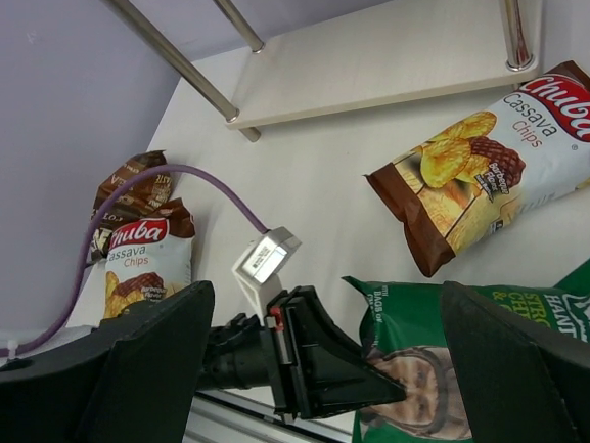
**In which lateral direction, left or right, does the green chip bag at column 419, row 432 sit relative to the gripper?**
Right, judging by the image.

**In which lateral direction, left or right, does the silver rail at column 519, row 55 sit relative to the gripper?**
Right, judging by the image.

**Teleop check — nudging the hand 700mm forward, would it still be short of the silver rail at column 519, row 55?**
no

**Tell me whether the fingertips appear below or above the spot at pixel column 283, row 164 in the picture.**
In the picture, the fingertips are below the spot at pixel column 283, row 164.

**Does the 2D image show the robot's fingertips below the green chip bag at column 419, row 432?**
No.

